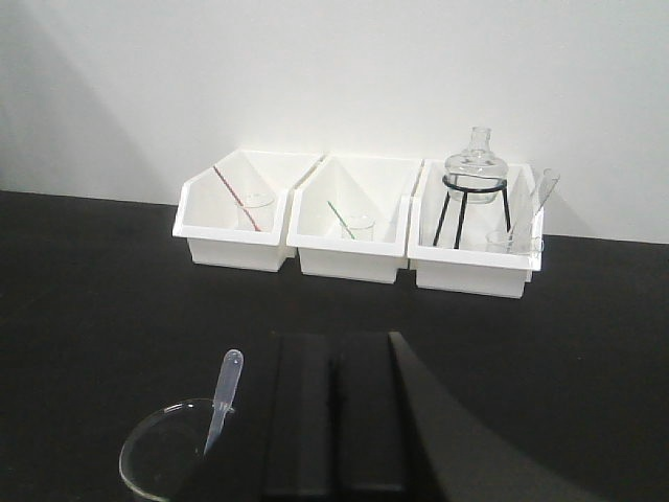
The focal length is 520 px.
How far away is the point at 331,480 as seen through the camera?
72 millimetres

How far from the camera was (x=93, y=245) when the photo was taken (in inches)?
31.58

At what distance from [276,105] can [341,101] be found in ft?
0.35

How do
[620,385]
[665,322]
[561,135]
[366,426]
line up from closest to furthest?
[366,426], [620,385], [665,322], [561,135]

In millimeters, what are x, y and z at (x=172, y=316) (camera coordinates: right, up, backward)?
(-191, -97, -615)

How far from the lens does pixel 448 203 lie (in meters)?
0.71

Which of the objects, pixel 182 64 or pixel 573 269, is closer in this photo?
pixel 573 269

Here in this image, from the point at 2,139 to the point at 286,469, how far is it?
44.01 inches

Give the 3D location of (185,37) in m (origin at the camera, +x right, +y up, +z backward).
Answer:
(-0.233, 0.311, -0.816)

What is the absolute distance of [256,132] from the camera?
85.6cm

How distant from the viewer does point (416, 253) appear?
0.63 m

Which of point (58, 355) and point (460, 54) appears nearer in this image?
point (58, 355)

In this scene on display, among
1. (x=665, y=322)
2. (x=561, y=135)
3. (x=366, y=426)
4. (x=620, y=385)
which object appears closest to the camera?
(x=366, y=426)

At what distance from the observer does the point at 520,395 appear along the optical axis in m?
0.48

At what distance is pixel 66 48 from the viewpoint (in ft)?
2.86

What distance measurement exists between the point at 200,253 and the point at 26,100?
0.50 m

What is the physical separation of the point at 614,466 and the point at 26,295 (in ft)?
2.20

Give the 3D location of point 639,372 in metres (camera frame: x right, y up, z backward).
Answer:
(0.302, -0.137, -0.513)

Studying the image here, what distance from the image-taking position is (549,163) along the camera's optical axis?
76.9 centimetres

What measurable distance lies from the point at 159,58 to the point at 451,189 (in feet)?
1.71

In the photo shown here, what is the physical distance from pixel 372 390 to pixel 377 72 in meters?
0.73

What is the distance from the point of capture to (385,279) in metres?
0.68

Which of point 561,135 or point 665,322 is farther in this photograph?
point 561,135
